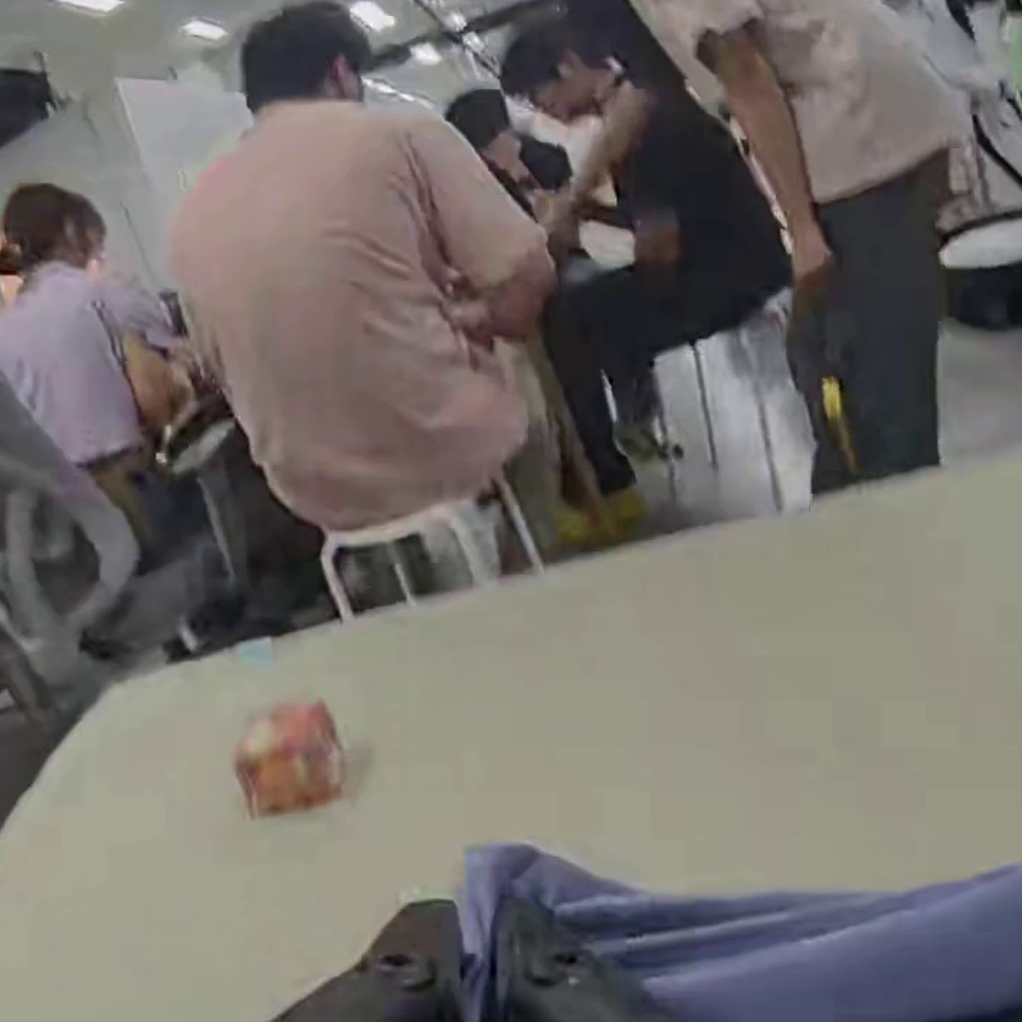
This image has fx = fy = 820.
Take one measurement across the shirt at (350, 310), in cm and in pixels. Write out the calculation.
Real span: about 52.8 cm
Edge pixels: (221, 377), (531, 218)
Apparent span = sqrt((531 - 221)^2 + (377 - 218)^2) = 348 px
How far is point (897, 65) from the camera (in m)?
0.884
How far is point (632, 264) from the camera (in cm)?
165.5
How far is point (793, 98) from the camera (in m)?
0.938
